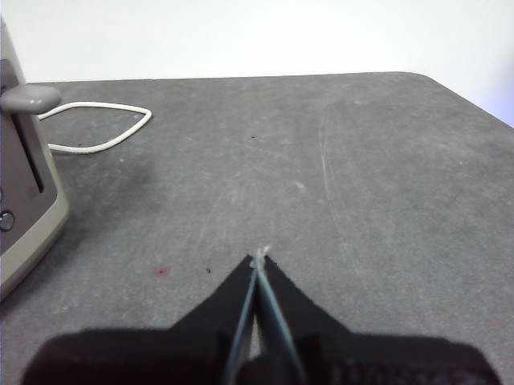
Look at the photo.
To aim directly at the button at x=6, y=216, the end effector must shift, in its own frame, down.
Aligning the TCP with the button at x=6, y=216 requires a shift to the left.
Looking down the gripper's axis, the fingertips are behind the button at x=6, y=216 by 10.2 centimeters.
